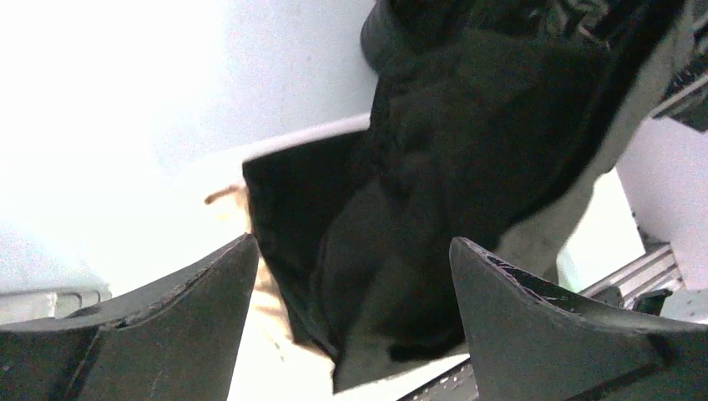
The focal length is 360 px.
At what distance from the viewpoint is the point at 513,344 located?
0.292 feet

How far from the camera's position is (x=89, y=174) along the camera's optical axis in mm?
358

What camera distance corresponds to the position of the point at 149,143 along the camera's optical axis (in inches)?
15.17

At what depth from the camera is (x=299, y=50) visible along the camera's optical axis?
1.573 feet

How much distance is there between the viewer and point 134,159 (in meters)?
0.377

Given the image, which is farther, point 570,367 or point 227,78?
point 227,78

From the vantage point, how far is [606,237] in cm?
66.7

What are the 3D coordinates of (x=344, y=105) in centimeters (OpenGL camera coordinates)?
(-1.7, 13.1, -49.1)

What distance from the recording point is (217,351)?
107 millimetres

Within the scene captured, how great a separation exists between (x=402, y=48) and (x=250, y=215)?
26.5 centimetres

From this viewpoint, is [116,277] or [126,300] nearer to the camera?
[126,300]

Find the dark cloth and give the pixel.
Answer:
(450, 167)

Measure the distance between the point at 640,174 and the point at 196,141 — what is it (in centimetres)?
86.1

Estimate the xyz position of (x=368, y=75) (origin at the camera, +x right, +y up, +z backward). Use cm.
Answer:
(1.7, 18.1, -51.7)

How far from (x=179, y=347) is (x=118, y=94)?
0.395 metres

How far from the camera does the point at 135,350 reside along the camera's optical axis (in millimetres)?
68

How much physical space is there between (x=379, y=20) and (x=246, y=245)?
1.260 ft
